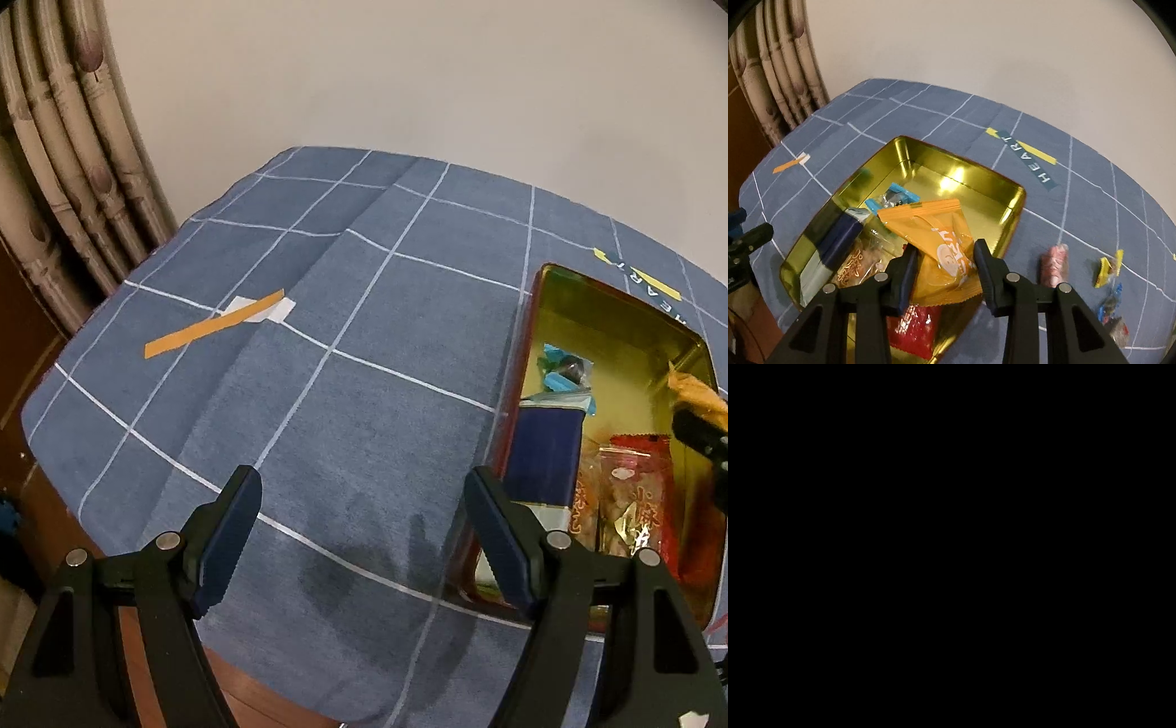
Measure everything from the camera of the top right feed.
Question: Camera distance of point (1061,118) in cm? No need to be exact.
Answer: I'd say 32 cm.

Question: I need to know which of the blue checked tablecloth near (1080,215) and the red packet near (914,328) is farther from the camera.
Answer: The blue checked tablecloth.

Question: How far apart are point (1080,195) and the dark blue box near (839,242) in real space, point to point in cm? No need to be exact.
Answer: Around 33 cm, point to point.

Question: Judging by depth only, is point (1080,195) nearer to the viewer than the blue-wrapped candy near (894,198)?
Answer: No

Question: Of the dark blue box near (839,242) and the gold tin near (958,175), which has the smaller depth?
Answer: Closer: the dark blue box

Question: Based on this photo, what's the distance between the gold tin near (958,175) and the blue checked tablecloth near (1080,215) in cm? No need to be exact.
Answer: It comes to 19 cm.

